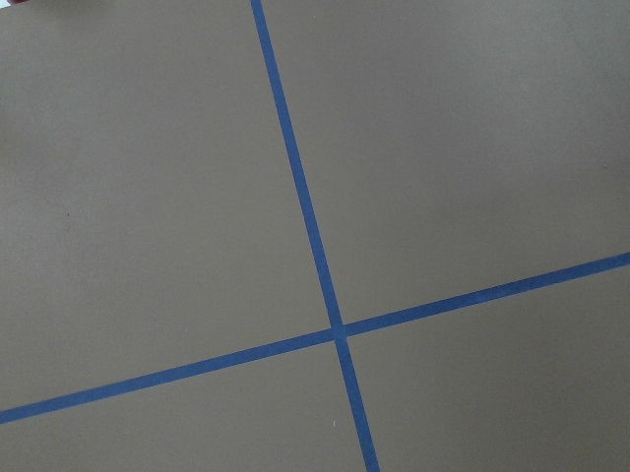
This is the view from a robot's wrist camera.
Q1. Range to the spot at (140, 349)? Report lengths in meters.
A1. 0.383

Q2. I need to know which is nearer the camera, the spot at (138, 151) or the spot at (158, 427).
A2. spot at (158, 427)

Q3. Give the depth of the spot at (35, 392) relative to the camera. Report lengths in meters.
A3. 0.382

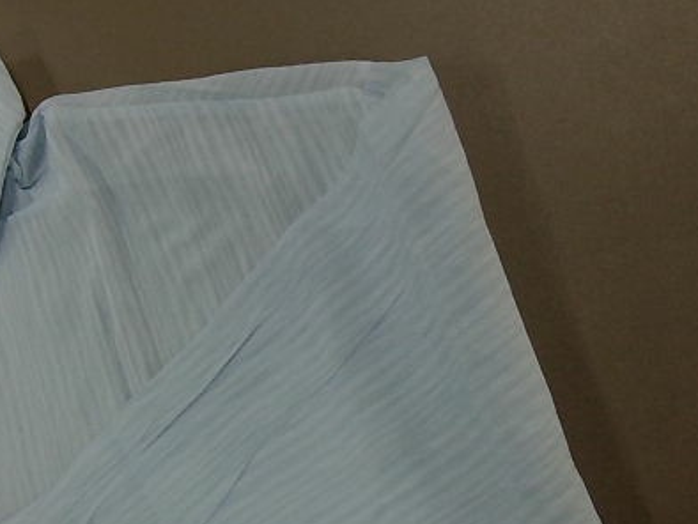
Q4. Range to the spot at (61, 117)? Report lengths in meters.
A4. 0.358

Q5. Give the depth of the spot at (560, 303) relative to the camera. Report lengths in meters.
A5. 0.282

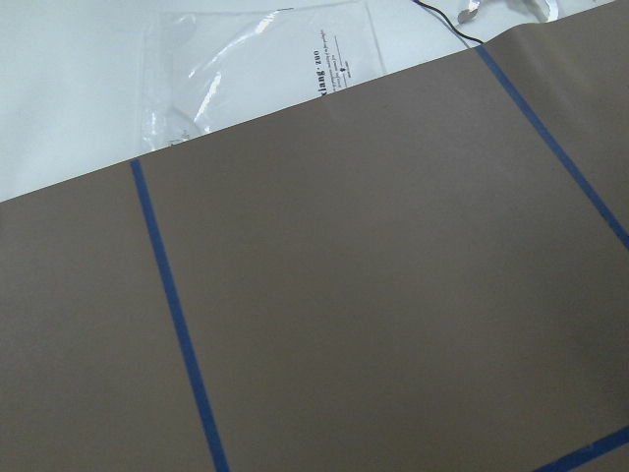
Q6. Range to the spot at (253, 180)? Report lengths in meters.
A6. 0.457

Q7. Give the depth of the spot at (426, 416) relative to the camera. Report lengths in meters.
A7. 0.360

